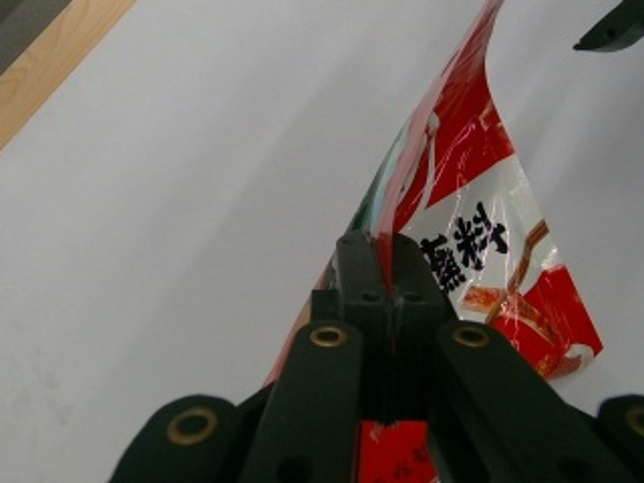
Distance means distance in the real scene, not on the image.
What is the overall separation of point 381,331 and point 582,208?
222mm

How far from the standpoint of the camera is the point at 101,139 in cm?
32.2

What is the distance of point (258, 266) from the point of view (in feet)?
0.89

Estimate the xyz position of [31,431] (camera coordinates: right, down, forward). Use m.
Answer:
(-0.172, 0.113, 0.259)

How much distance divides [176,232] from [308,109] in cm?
12.3

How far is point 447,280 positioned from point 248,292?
0.408 feet

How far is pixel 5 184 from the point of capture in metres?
0.32

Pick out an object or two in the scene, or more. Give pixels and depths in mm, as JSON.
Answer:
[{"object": "bag", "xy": [463, 212], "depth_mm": 195}]

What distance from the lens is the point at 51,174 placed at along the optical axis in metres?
0.32

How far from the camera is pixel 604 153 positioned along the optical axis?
0.26m

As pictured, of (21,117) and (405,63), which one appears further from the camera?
(21,117)

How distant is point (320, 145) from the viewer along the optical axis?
292mm

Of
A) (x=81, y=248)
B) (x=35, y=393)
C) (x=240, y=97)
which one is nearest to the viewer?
(x=35, y=393)

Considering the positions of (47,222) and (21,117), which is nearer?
(47,222)

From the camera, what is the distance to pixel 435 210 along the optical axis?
19.3 centimetres

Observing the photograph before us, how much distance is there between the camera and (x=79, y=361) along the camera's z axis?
0.882ft

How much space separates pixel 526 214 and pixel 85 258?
269 mm

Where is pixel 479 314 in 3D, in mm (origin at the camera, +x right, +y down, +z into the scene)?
(72, 33, 197)
